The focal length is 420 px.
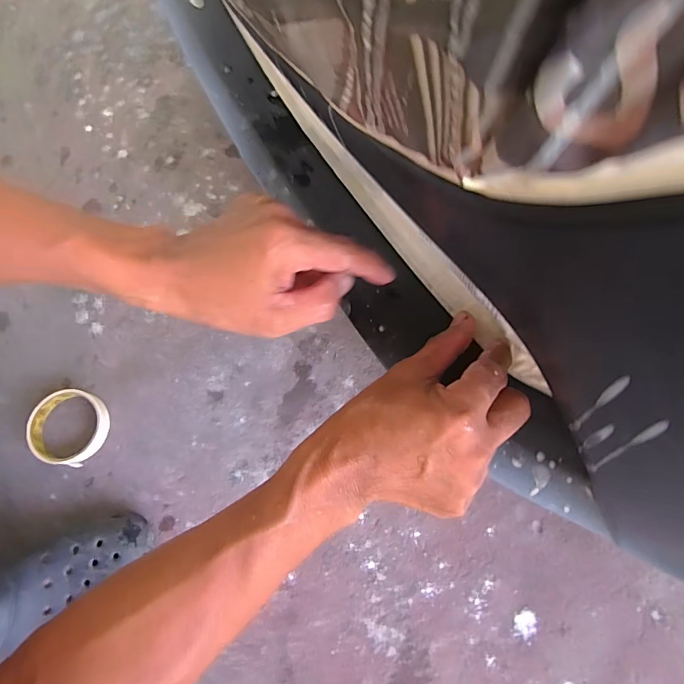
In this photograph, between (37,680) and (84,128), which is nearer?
(37,680)

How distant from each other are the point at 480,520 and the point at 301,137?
1.471ft

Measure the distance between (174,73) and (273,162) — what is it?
18.35 inches

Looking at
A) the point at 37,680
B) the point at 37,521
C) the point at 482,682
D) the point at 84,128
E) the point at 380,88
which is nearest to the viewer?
the point at 380,88

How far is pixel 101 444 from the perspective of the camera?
0.507 m

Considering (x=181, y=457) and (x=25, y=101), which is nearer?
(x=181, y=457)

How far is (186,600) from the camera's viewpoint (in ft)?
0.765

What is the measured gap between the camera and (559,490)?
0.290 meters

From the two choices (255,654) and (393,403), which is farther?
(255,654)

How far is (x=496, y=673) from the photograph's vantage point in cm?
44.2

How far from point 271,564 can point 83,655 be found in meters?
0.102

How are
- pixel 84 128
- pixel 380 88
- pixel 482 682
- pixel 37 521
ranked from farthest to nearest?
pixel 84 128 → pixel 37 521 → pixel 482 682 → pixel 380 88

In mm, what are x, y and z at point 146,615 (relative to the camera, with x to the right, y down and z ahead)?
(-106, 148, 228)

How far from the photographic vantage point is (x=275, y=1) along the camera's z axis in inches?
6.47

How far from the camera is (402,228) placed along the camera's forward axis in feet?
1.112

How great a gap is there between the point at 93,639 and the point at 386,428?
0.627ft

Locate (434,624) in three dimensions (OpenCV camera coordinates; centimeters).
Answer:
(10.0, 30.6, 45.5)

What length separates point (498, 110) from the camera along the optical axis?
0.105m

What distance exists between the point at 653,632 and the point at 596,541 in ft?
0.339

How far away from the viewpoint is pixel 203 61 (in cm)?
42.6

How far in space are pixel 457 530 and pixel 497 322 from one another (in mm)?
290

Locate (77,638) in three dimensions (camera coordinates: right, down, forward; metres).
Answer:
(-0.142, 0.159, 0.226)

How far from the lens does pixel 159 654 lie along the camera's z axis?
0.732 feet
